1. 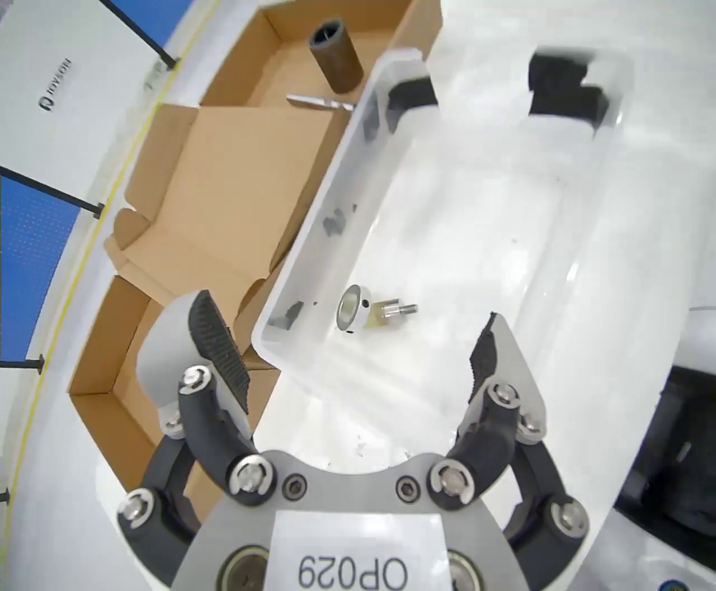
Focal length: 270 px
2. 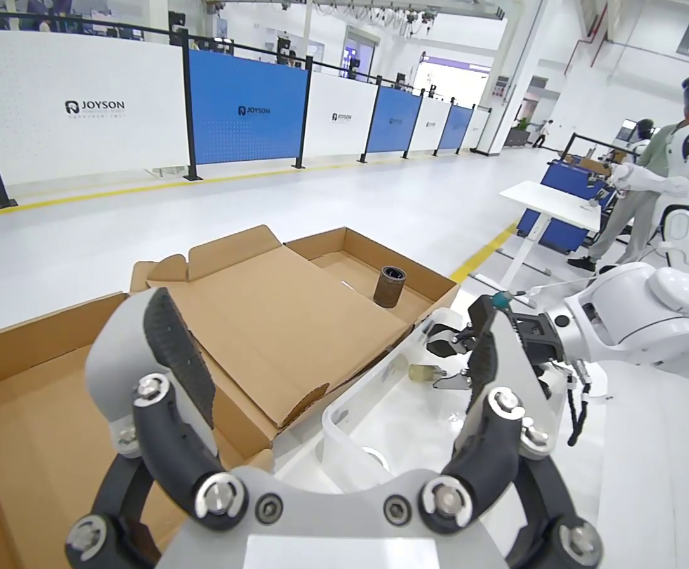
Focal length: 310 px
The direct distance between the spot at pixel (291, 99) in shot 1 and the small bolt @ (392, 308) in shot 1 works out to 38cm.
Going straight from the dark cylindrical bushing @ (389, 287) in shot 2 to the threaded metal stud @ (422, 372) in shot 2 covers 19cm.
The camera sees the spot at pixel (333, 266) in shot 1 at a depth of 29cm.
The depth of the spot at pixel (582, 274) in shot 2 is 287cm.
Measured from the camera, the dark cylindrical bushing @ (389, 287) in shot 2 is 60cm away.
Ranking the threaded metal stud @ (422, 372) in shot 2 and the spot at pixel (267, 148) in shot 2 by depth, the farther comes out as the spot at pixel (267, 148) in shot 2.
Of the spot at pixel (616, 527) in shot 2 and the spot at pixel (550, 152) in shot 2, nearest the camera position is the spot at pixel (616, 527) in shot 2.
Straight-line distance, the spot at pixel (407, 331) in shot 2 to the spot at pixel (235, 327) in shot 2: 24cm.
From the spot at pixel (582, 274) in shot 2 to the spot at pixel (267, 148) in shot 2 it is 346cm.
